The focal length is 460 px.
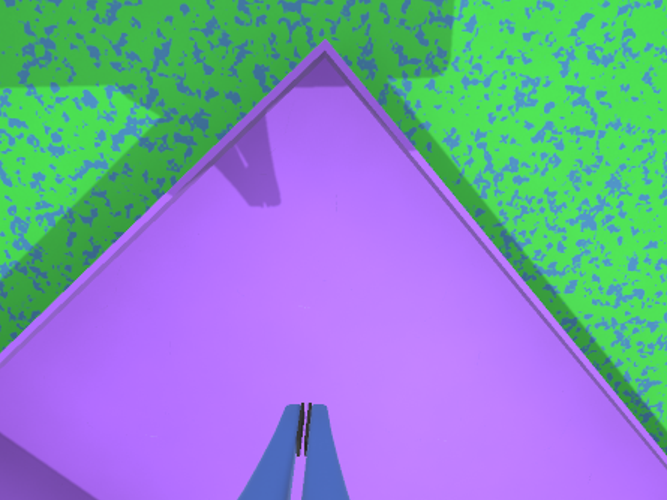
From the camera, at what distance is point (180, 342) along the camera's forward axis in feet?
0.612

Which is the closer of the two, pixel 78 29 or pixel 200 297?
pixel 78 29

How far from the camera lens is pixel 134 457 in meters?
0.204

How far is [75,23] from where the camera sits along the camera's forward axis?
6.03 inches

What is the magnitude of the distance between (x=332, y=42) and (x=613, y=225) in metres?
0.127

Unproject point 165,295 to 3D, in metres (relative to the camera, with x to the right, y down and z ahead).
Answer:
(-0.064, 0.018, 0.180)

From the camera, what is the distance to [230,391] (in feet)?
0.637

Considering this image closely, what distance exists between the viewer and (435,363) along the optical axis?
19.2 centimetres

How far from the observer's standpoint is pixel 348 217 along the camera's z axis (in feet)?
0.563

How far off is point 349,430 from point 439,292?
0.242 feet

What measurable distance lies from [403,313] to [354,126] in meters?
0.075

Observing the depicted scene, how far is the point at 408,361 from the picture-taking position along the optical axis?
0.628 ft

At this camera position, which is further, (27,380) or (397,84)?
(27,380)

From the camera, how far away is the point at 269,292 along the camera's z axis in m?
0.181

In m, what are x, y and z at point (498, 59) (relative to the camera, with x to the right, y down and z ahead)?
(0.057, -0.066, 0.158)

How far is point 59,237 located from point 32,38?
0.068 meters
